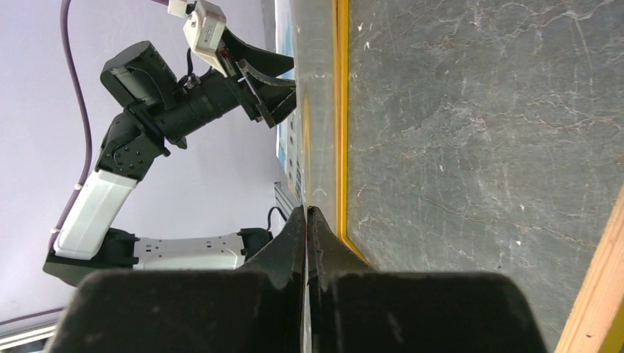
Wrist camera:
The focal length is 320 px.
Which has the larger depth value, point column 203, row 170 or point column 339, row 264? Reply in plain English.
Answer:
Point column 203, row 170 is deeper.
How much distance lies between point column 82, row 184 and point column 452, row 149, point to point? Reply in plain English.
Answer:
Somewhere around 19.3 in.
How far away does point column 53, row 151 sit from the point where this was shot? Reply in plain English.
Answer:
Point column 53, row 151 sits about 30.3 in away.
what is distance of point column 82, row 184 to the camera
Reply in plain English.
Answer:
The depth is 18.0 in.
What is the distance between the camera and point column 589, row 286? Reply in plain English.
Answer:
It's 6.3 in away.
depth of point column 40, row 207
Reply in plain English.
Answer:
That's 31.3 in.
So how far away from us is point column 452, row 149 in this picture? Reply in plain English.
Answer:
It's roughly 9.6 in from the lens.
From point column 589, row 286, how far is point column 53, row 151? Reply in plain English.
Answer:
Around 39.0 in.
